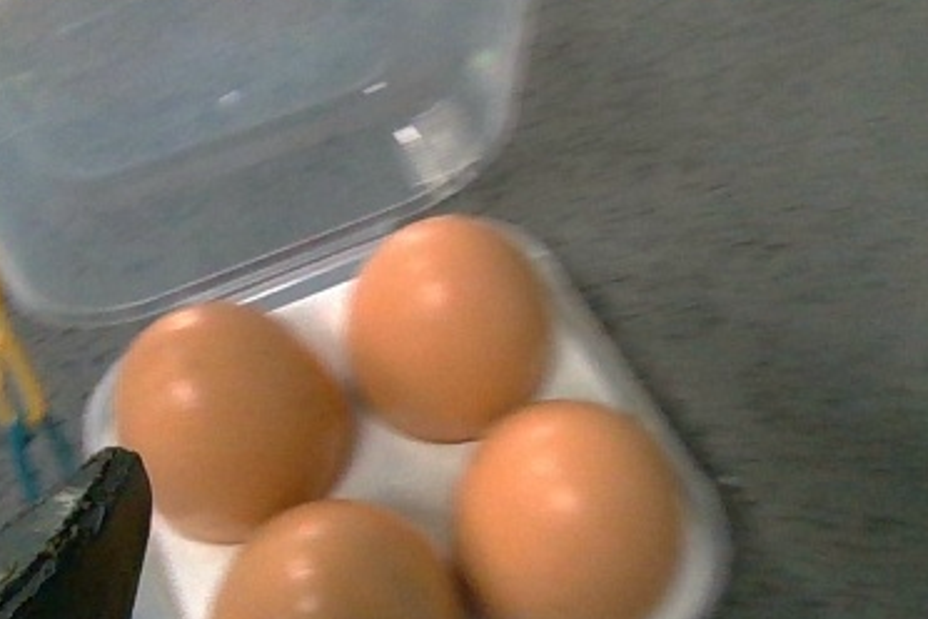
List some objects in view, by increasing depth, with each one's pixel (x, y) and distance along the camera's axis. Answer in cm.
1. brown egg: [233, 423]; 17.1 cm
2. brown egg: [450, 320]; 18.5 cm

